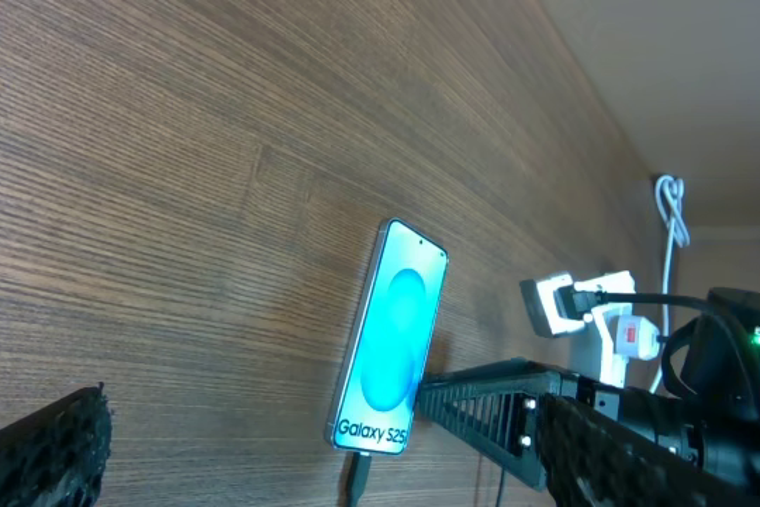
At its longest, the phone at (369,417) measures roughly 14.6cm.
